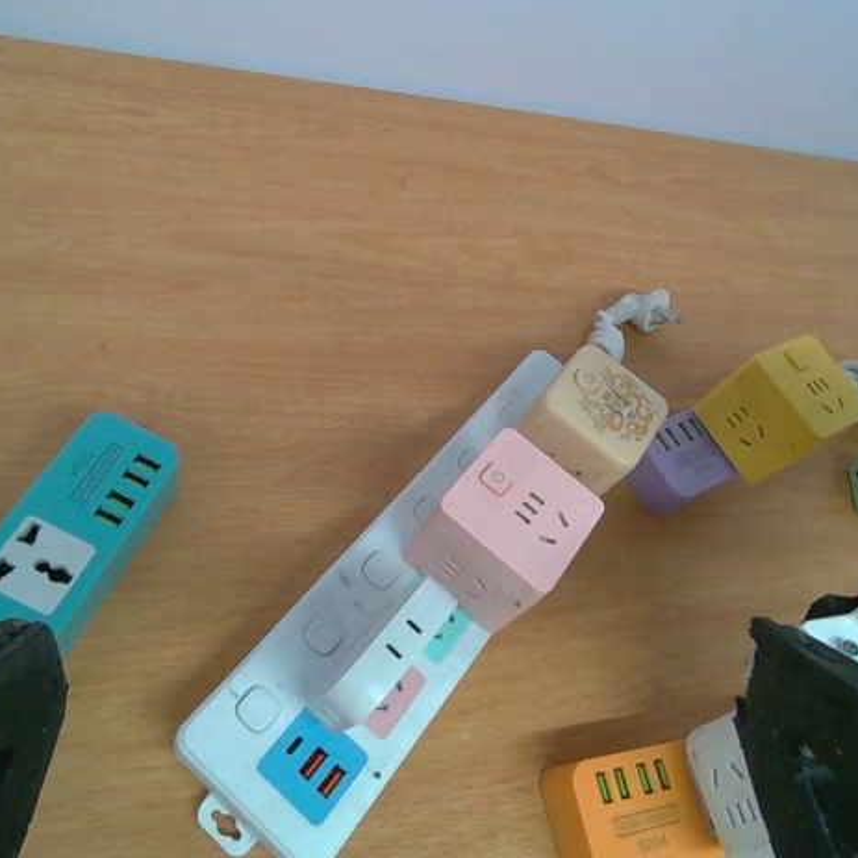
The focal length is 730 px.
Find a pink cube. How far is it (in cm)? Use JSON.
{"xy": [506, 529], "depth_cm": 30.5}
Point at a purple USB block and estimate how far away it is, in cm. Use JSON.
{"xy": [684, 464], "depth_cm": 43.0}
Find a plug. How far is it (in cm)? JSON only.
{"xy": [597, 417], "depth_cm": 35.3}
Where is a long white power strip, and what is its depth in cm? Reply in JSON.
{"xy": [293, 782], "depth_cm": 28.5}
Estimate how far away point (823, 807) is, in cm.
7.9
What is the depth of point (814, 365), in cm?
41.6
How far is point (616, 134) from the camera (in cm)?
66.5
